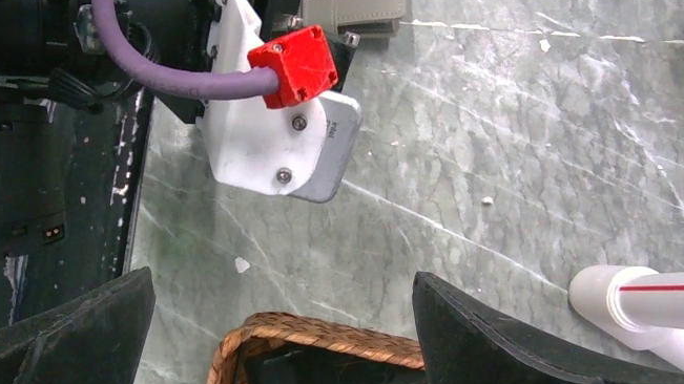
How far is the wicker tray seen at (271, 328) in front of your fingers, counting only the gripper's forward direction? [cm]
=> 1.7 cm
